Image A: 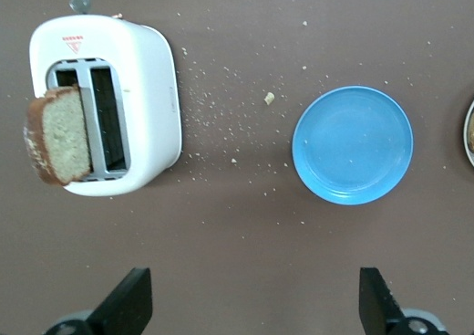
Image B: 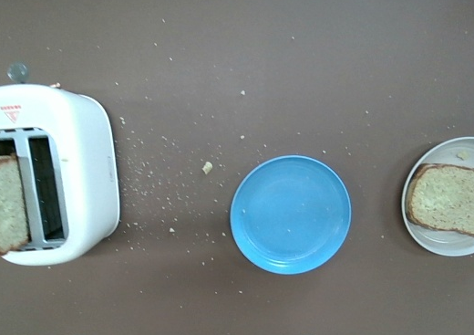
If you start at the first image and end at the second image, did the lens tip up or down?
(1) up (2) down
(1)
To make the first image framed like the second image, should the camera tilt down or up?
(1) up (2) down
(1)
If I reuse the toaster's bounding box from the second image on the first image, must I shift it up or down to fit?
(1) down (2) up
(2)
